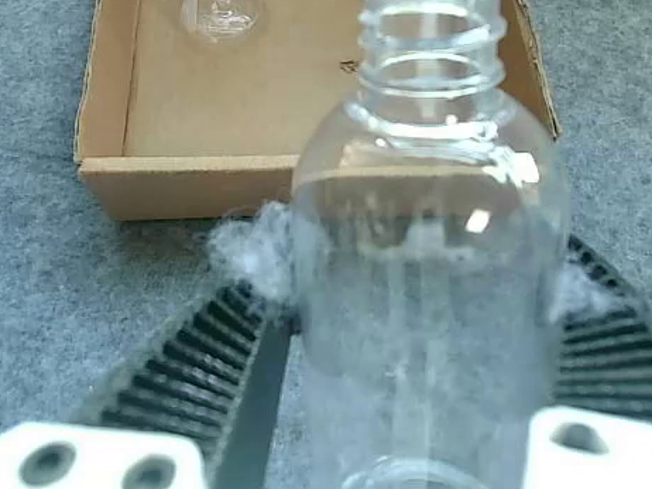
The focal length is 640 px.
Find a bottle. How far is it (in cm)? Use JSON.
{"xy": [433, 202], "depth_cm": 10.0}
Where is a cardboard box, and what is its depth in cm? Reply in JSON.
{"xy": [191, 130], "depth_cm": 25.3}
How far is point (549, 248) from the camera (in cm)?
10.6
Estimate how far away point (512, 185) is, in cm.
10.2
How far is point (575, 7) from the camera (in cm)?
29.6
